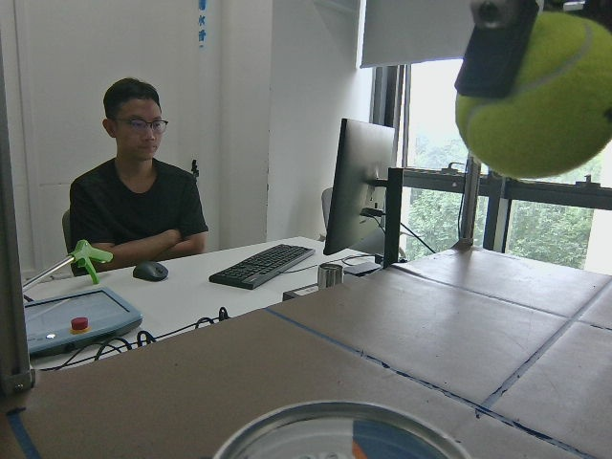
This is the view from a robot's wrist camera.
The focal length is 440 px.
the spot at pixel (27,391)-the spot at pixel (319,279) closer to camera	spot at pixel (27,391)
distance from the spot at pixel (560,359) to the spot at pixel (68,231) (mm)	1531
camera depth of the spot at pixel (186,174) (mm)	1729
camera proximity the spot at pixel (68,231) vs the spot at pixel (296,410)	spot at pixel (296,410)
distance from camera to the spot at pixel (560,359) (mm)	658
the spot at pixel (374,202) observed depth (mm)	1307
